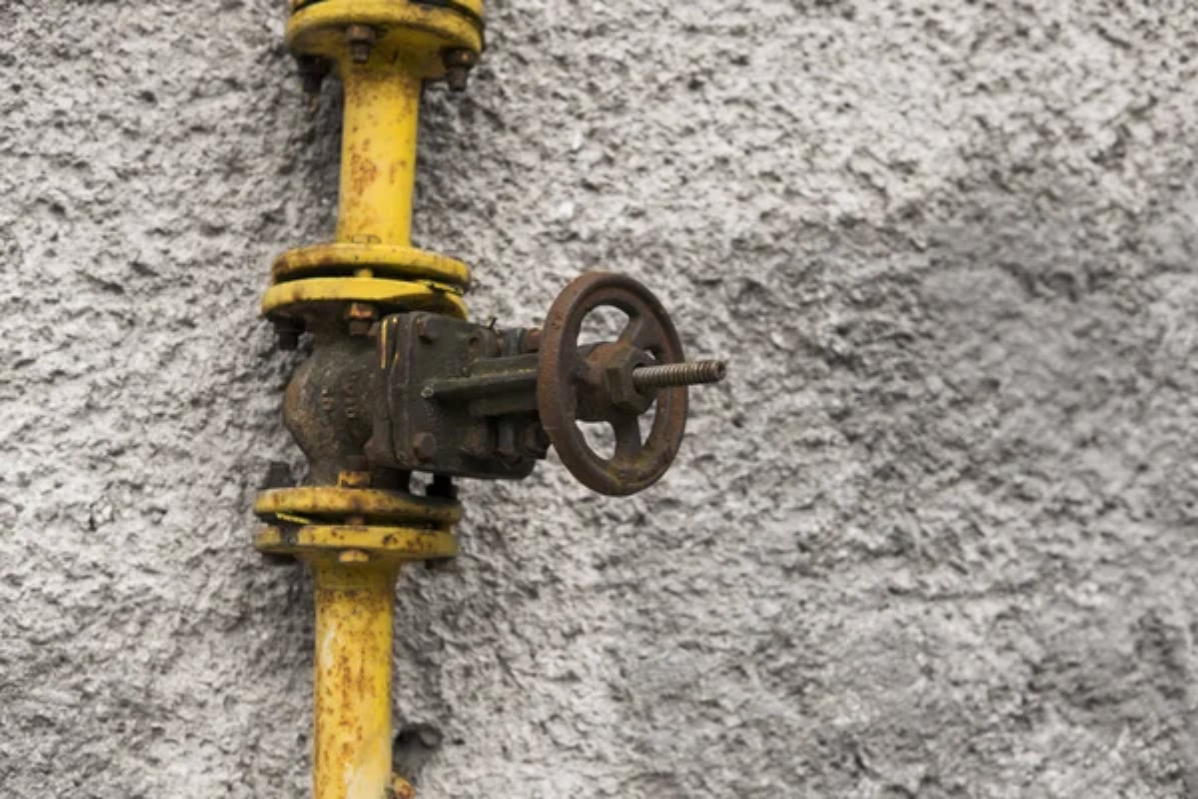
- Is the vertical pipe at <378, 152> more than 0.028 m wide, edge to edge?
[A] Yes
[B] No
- A
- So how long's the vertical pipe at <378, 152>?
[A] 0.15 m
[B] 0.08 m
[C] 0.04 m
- A
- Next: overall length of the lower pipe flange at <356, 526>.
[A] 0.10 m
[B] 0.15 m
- B
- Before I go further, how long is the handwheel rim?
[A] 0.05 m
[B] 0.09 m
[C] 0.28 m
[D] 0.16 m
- D
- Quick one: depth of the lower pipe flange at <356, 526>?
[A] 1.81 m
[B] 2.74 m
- A
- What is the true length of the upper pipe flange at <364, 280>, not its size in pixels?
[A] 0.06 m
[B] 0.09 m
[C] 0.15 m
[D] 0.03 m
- C
